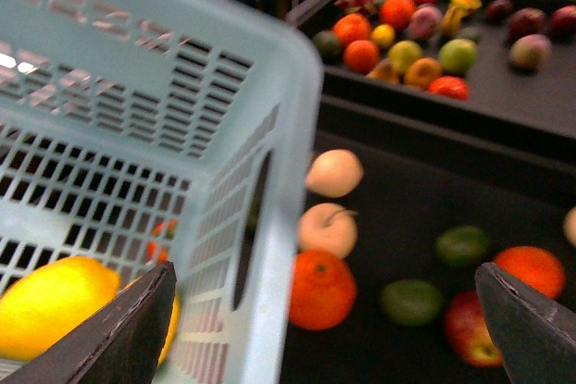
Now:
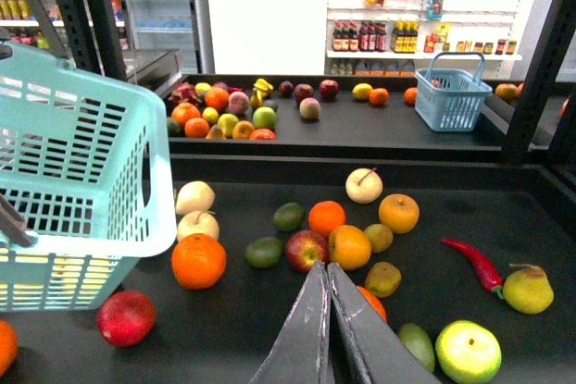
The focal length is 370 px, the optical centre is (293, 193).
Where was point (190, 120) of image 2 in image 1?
[354, 43]
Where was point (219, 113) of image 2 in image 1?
[396, 35]
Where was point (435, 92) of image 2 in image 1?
out of view
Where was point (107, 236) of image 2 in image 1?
[196, 250]
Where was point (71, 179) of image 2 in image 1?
[166, 149]
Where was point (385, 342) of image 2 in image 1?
on the gripper
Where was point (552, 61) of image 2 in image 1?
out of view
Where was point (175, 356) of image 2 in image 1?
out of view
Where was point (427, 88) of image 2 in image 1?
out of view
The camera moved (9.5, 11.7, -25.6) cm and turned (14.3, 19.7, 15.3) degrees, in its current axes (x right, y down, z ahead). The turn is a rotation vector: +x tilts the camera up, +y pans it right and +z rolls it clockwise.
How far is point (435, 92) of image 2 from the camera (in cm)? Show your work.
Same point in image 1: out of view, so can't triangulate
Estimated depth ≈ 119.1 cm
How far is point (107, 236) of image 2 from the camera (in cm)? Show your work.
Same point in image 1: (196, 250)
Lens distortion: small
Without the rotation = (196, 250) rotated by (-14.3, -19.7, -15.3) degrees = (63, 421)
Shift in y = 421 - 236 = 185 px
Pixels from centre = 421 - 193 = 228 px
Depth = (focal length * move down - pixels from centre * move ahead) / shift = (370 * 11.7 - 228 * (-25.6)) / 185 = (4329 - (-5836.8)) / 185 = 10165.8 / 185 = 55.0 cm
